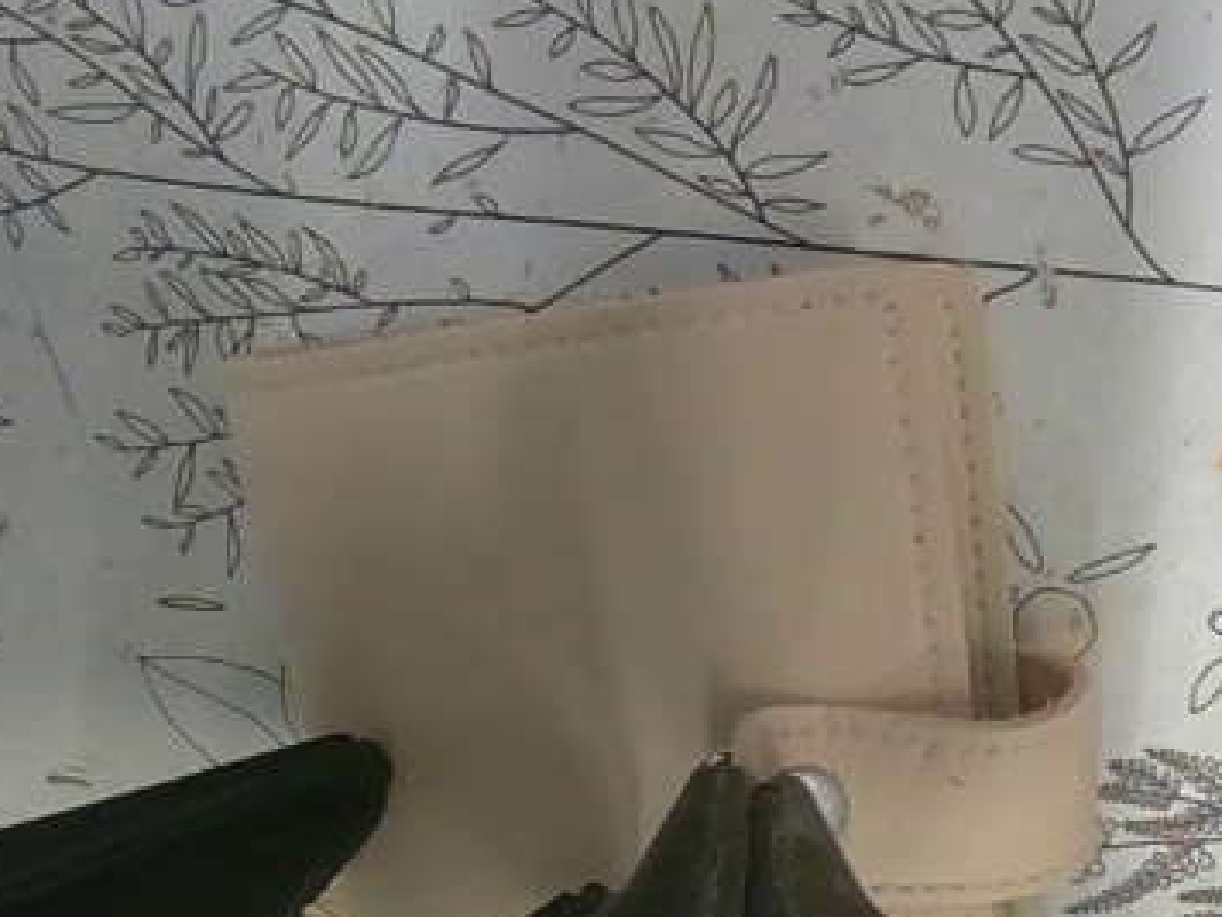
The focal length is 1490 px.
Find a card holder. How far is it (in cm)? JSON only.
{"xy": [629, 510], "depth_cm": 15.9}
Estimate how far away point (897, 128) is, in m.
0.153
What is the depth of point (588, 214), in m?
0.158
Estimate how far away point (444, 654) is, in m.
0.166
